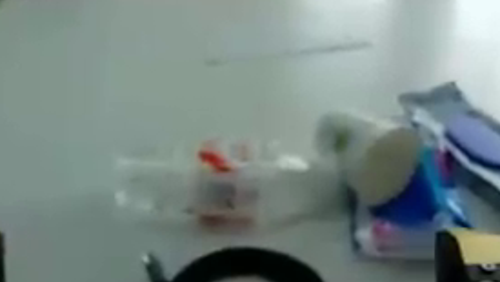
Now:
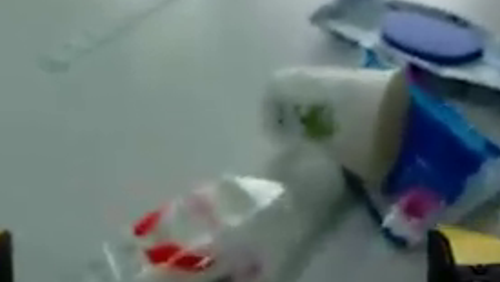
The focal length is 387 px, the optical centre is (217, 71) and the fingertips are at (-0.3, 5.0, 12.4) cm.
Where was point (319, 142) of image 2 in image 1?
[335, 154]
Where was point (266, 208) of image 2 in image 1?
[284, 168]
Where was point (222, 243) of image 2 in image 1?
[244, 167]
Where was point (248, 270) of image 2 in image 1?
[249, 193]
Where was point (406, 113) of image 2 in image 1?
[413, 173]
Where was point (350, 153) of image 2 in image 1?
[349, 165]
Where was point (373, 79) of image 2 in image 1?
[388, 127]
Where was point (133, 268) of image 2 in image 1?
[188, 159]
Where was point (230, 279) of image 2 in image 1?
[234, 191]
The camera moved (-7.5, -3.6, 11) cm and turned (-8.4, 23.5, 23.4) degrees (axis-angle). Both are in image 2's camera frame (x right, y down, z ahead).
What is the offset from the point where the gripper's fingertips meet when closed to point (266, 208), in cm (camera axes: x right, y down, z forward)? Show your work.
Same point in image 1: (284, 168)
Lens distortion: small
Corrected for the turn = (284, 168) rotated by (8.4, -23.5, -23.4) degrees = (149, 109)
Parallax in x = 149 - 266 = -117 px
Pixels from centre = 149 - 217 = -68 px
Depth = (focal length · move right - pixels from centre · move ahead) / parallax = (387 · (-7.5) - (-68) · 11) / (-117) = (-2902.5 - (-748)) / (-117) = -2154.5 / (-117) = 18.4 cm
Right of the camera ≈ 2.4 cm
Down from the camera ≈ 6.8 cm
From the fingertips = (right, down, depth) - fingertips = (2.4, 6.8, 18.4) - (-0.3, 5.0, 12.4) = (2.7, 1.8, 6.0) cm
Would the fingertips close on that exact spot? no
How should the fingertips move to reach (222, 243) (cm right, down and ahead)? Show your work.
Same point in image 1: (244, 167)
Lens distortion: too large to triangulate
Estimated depth ≈ 16.0 cm
Right of the camera ≈ 0.2 cm
Down from the camera ≈ 7.7 cm
From the fingertips = (right, down, depth) - fingertips = (0.2, 7.7, 16.0) - (-0.3, 5.0, 12.4) = (0.5, 2.7, 3.6) cm
Would the fingertips close on that exact spot? no
